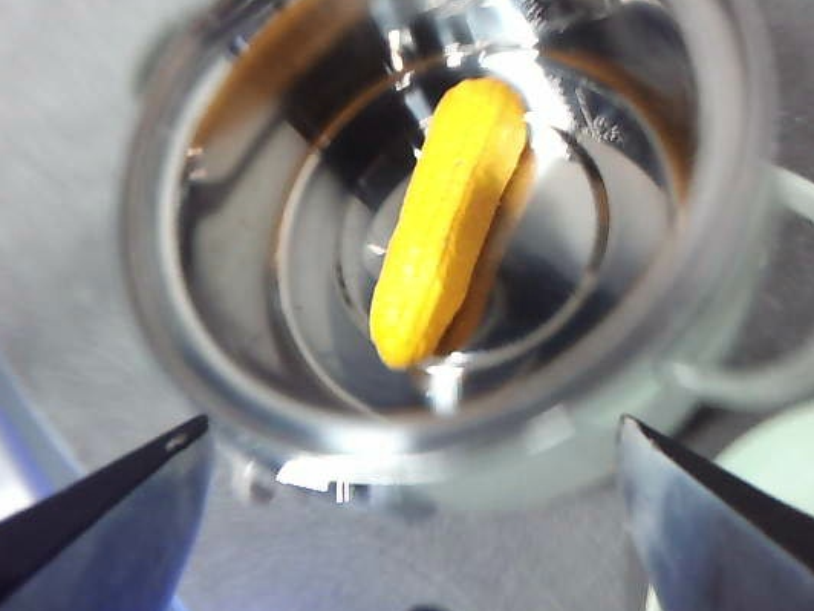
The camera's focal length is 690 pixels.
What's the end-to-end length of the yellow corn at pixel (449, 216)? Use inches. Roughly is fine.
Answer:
5 inches
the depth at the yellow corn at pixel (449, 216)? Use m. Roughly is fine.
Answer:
0.29 meters
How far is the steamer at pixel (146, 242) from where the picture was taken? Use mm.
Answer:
262 millimeters
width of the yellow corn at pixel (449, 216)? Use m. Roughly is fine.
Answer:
0.04 meters
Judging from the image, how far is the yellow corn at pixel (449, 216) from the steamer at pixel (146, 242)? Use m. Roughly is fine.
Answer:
0.12 meters
